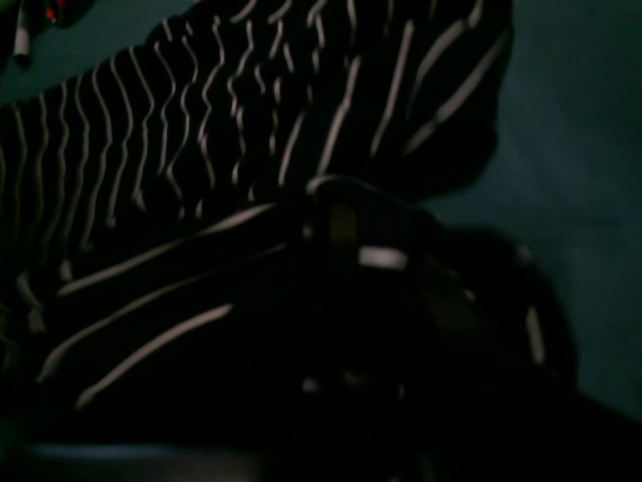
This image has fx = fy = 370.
**need distance point (33, 86) to point (590, 106)
Answer in centimetres. Tell me briefly.**
Around 50.6 centimetres, point to point.

**What's the distance from my viewpoint to point (33, 86) (centimetres)? Tell me briefly.**
Estimated at 41.1 centimetres.

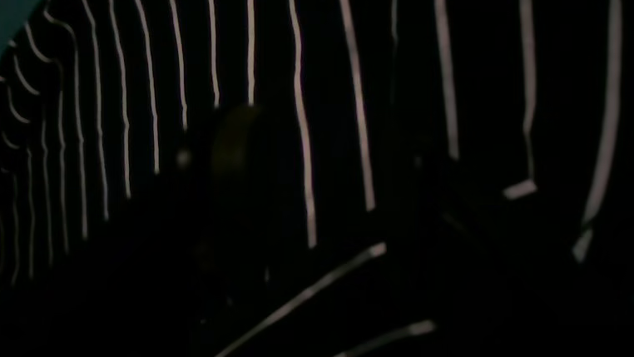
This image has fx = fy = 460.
**need distance point (51, 13) to point (177, 12)
Answer in centimetres. Tell me briefly.**
Around 11.1 centimetres, point to point.

**What's the distance from my viewpoint to point (156, 131) (centimetres)? Tell me briefly.**
Estimated at 26.7 centimetres.

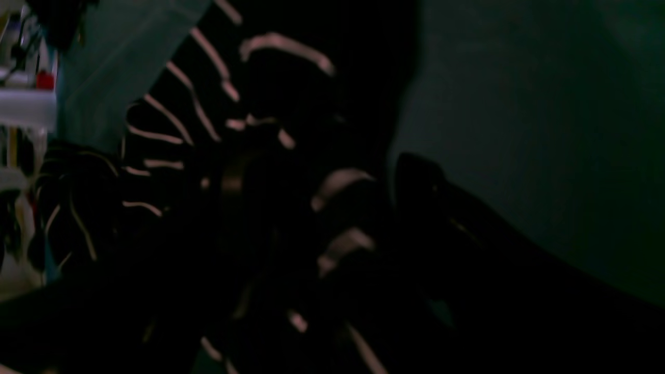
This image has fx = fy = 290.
**need distance point (77, 46) to point (70, 118)
Answer in centimetres. Tell me briefly.**
Around 10.7 centimetres, point to point.

**What's the distance from my viewpoint to point (17, 168) (centimetres)? Tell me briefly.**
Estimated at 78.5 centimetres.

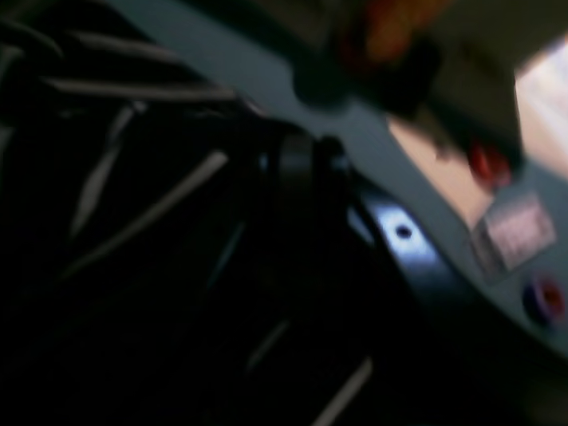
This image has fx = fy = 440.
**need distance point (124, 40) to point (474, 211)
Answer in centimetres. Tell me briefly.**
Around 36.6 centimetres, point to point.

**What's the distance from my viewpoint to point (432, 40) (centimetres)? Tell me briefly.**
Estimated at 54.7 centimetres.

